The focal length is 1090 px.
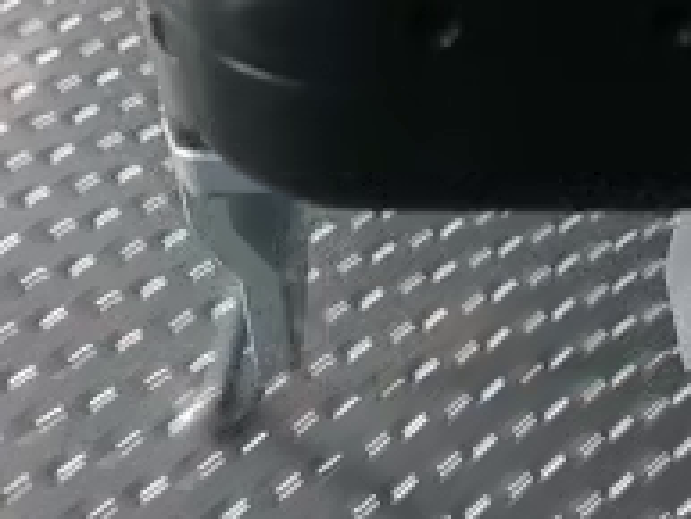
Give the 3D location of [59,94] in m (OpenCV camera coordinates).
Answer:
(-0.089, -0.051, 0.348)

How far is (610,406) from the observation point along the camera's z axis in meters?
0.31

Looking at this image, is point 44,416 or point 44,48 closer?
point 44,416

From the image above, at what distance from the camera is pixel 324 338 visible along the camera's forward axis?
1.001ft

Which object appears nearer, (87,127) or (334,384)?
(334,384)

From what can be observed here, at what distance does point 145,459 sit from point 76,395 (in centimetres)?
2.5

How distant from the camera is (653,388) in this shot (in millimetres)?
320

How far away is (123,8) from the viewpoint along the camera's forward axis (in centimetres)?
38.4

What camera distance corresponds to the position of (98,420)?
10.67 inches

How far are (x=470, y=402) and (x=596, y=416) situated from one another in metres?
0.04

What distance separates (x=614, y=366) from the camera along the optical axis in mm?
323

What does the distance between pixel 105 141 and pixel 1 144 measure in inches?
1.17

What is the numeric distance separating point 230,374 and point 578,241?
0.470 ft

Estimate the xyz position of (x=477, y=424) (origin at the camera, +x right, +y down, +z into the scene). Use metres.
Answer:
(0.036, 0.045, 0.296)

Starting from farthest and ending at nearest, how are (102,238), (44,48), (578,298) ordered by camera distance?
(44,48)
(578,298)
(102,238)

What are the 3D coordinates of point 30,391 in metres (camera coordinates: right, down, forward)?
(-0.077, 0.033, 0.272)

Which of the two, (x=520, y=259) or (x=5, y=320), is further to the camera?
(x=520, y=259)

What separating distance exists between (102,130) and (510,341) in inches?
5.53

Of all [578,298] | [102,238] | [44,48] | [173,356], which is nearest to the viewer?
[173,356]

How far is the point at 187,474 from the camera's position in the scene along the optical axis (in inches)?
10.47

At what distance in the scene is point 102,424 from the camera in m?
0.27

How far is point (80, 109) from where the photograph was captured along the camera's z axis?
1.135 feet
